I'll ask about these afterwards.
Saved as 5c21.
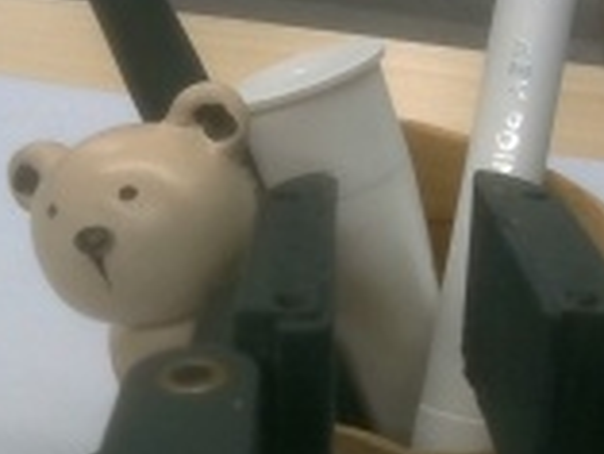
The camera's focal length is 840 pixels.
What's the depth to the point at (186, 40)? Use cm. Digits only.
12.4
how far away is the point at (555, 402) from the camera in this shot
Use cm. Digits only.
7.2
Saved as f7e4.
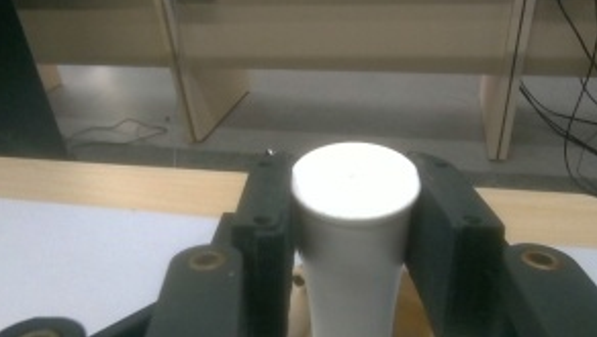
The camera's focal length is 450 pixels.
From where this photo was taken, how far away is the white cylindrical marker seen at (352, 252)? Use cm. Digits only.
8.9
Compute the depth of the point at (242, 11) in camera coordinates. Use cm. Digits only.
154.5
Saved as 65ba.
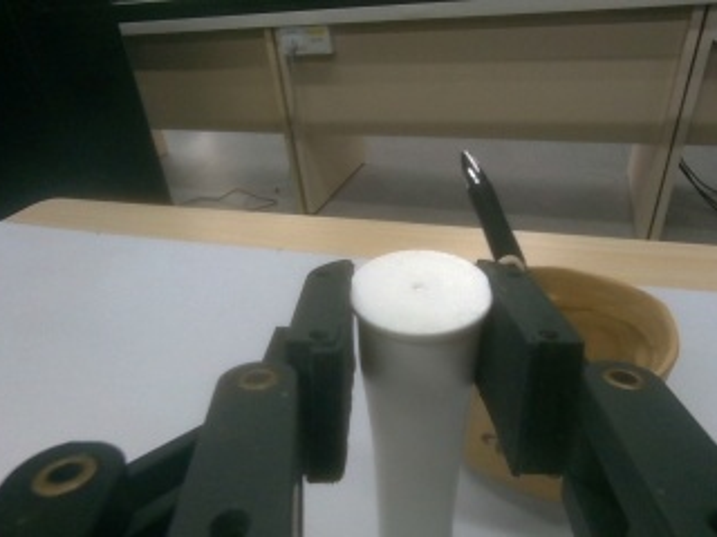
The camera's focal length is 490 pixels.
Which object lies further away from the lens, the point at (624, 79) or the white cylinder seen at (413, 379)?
point at (624, 79)
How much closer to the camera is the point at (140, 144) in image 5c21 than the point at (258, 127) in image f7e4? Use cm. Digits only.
190.2
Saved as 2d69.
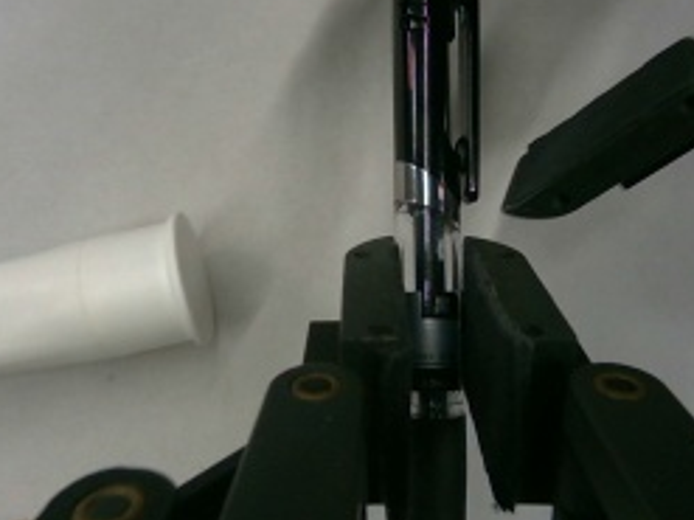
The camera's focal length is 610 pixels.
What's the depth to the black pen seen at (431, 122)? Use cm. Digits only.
9.1
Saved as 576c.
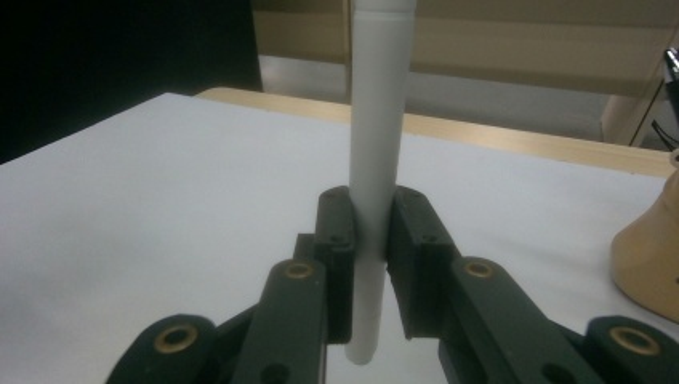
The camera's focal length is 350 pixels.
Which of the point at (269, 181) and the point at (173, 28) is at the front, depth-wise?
point at (269, 181)
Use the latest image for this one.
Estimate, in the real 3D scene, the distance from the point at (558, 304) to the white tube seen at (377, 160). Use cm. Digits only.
19.3
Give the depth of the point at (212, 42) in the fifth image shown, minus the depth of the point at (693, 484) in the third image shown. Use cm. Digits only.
110.2
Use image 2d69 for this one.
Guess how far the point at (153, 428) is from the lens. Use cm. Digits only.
13.9
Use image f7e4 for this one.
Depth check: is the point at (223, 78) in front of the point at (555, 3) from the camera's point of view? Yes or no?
No.
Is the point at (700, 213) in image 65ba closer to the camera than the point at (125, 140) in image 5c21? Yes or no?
No.
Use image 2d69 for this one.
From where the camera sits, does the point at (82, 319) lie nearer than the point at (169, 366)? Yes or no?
Yes.
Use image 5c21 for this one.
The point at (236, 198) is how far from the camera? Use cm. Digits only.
9.3
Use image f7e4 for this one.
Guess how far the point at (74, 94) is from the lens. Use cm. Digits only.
252.6
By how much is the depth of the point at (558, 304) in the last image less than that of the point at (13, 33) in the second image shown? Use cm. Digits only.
100.6
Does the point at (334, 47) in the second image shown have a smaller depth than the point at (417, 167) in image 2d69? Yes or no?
No.
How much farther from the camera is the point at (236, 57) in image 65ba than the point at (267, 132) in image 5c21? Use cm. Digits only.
155.6
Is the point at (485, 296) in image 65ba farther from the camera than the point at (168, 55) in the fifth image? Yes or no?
No.
